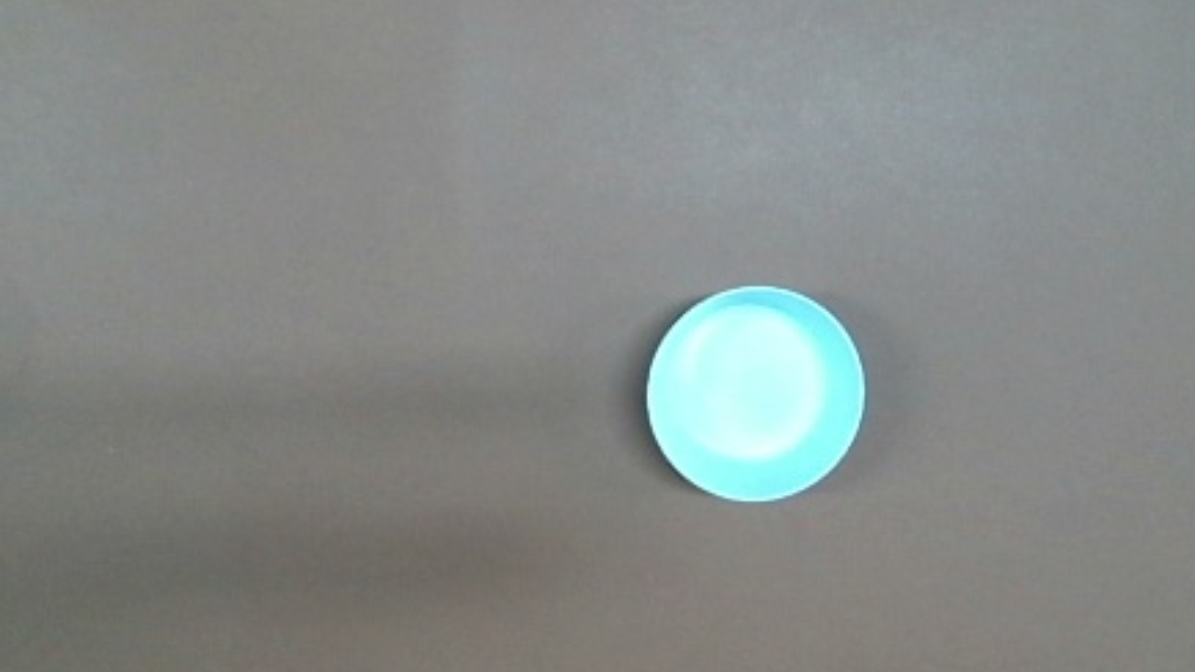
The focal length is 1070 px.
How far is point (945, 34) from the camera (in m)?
0.59
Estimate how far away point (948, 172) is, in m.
0.60
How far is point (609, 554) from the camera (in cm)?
64.5
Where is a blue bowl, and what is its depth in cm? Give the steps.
Position in the image: (755, 381)
Edge pixels: (648, 393), (863, 393)
Size in pixels = 863 − 648 = 215 px
Physical size ≈ 12.0 cm
Distance = focal length × physical size / size in pixels = 1070 × 12.0 / 215 = 59.7 cm
